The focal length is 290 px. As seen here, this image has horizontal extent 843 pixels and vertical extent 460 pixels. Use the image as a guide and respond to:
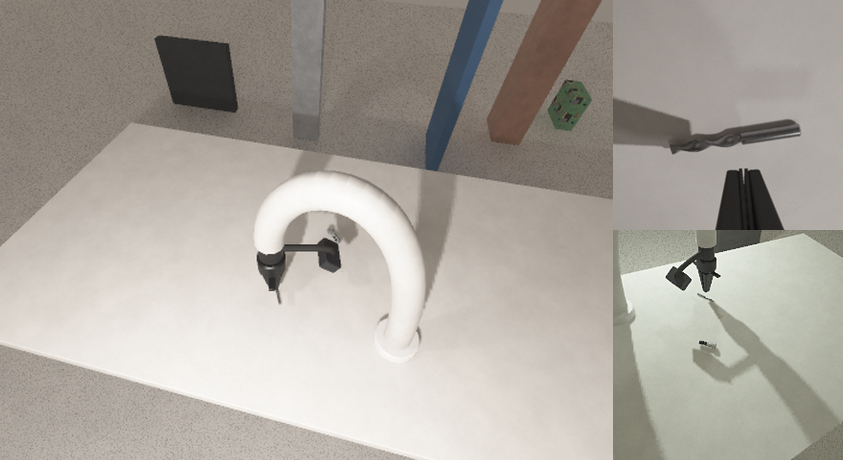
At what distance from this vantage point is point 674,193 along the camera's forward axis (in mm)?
181

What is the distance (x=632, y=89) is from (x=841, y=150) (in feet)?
0.374

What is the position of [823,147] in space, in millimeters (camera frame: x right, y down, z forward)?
(52, 18, 159)

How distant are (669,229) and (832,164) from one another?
119 mm

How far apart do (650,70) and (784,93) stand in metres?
0.062

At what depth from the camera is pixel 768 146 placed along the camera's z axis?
6.23 inches

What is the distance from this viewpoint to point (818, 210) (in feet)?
0.630

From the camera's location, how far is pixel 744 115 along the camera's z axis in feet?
0.477

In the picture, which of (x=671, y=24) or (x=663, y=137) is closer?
(x=671, y=24)

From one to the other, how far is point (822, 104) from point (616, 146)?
10.9cm

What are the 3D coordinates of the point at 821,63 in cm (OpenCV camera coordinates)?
(4.1, -2.3, 12.9)

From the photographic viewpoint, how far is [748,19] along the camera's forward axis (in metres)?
0.117

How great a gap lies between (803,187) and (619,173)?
11.0 centimetres

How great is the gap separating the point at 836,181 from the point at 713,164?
75 mm

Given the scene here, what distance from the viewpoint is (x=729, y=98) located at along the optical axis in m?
0.139

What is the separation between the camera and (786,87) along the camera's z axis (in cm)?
13.6

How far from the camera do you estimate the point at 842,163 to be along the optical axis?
0.546 ft

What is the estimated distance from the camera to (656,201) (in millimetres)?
185

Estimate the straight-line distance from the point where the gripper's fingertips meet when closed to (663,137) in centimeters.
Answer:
4.8

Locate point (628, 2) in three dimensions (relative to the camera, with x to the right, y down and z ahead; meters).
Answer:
(-0.038, -0.043, 0.112)

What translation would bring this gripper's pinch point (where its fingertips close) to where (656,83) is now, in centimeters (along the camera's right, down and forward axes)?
(-4.0, -4.5, -0.2)
